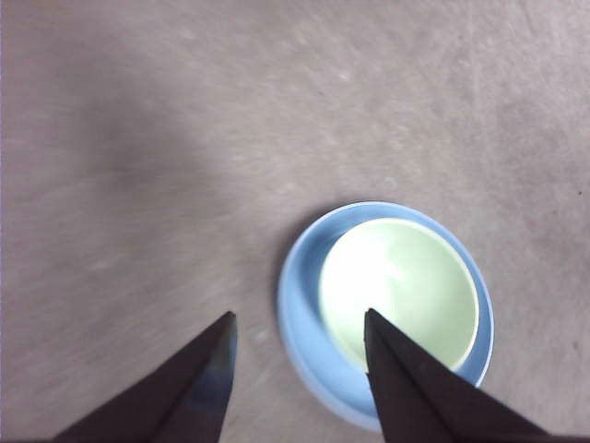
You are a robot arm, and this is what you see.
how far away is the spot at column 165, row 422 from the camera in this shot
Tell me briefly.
74 mm, roughly.

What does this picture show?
A round pale green dish sits inside a larger blue dish on a grey-brown surface, with dark gripper fingers at the bottom edge.

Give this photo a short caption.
Pale green dish inside a blue one

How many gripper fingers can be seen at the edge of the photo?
Two

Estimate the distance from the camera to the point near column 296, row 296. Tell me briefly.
Around 368 mm.

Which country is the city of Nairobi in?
Nairobi is in Kenya.

